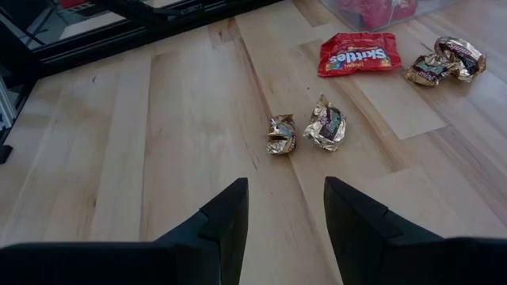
The red candy packet at <354, 51> sits 279mm from the camera.
The estimated width of the gold-and-dark wrapper at <325, 130> is 31mm.
From the viewpoint of this photo, the gold-and-dark wrapper at <325, 130> is 216mm away.
